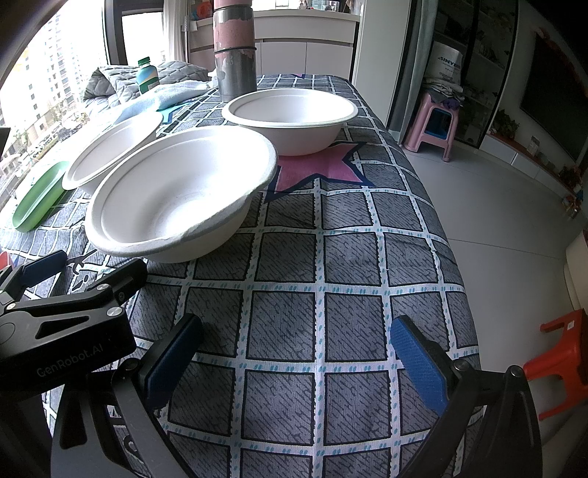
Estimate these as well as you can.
### Find the depth of the point at <142, 214>. (in centimeters) Format: JSON
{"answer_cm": 14.3}

### Find the depth of the point at <383, 80>. (in centimeters) Format: JSON
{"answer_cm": 97.9}

### Find the depth of the point at <486, 208>. (in centimeters) Format: JSON
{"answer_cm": 95.0}

### Find the depth of the point at <297, 425>. (in centimeters) Format: JSON
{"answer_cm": 8.4}

### Find the depth of the point at <303, 310>. (in centimeters) Format: JSON
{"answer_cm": 11.8}

